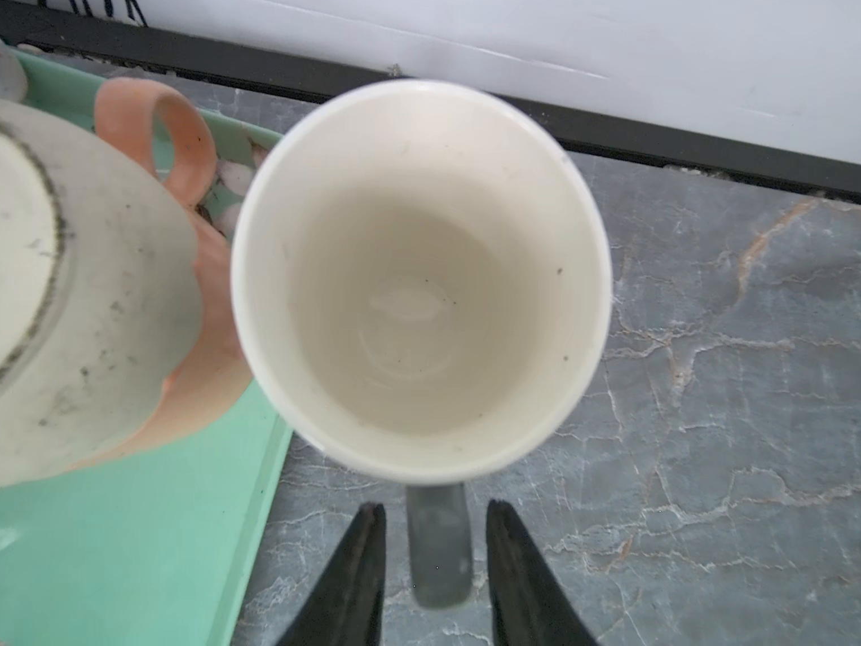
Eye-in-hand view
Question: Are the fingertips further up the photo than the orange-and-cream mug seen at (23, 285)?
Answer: no

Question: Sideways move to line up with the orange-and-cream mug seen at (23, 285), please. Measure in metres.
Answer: left by 0.082 metres

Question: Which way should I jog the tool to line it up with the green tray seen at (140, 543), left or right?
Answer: left

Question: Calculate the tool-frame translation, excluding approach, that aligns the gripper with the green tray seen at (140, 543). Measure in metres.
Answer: left by 0.117 metres, down by 0.057 metres

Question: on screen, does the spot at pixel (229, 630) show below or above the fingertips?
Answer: below

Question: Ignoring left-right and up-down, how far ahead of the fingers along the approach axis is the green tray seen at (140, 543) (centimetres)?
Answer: 3.1 centimetres

